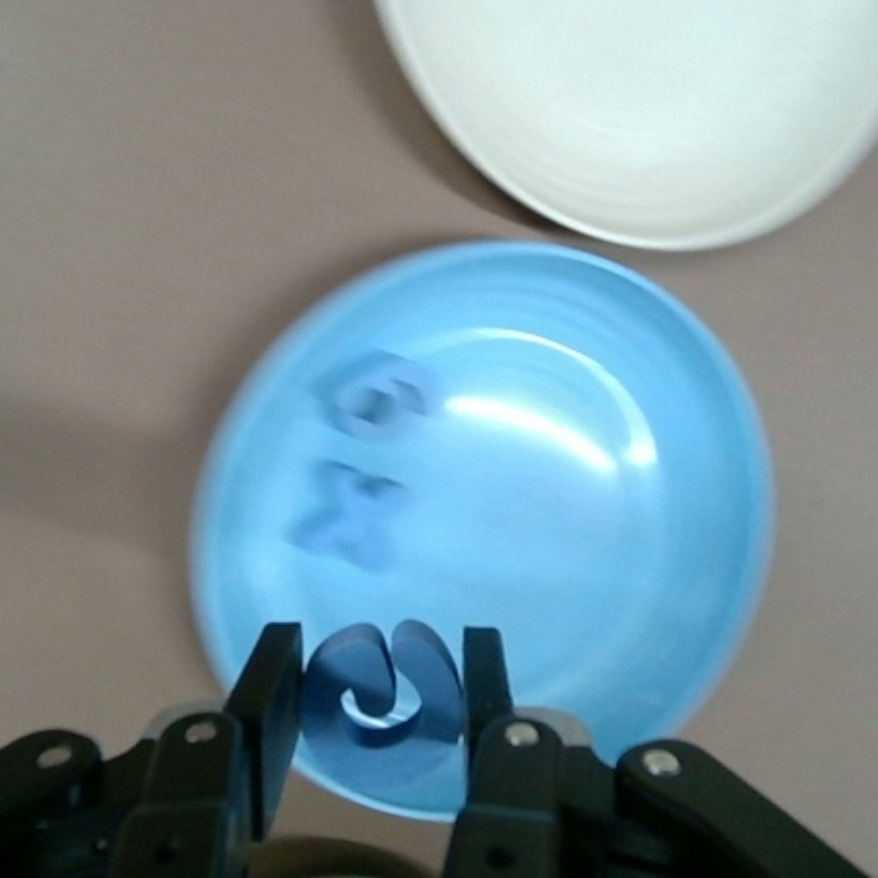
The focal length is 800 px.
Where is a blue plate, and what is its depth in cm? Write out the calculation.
Position in the image: (499, 435)
Edges: (219, 432), (770, 539)
Apparent size = sqrt((770 - 219)^2 + (539 - 432)^2) = 561 px
True size ≈ 19.8 cm
Distance from the camera = focal length * true size / apparent size = 800 * 19.8 / 561 = 28.2 cm
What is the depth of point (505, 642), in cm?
29.1
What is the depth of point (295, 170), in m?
0.254
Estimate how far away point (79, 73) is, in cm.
23.5
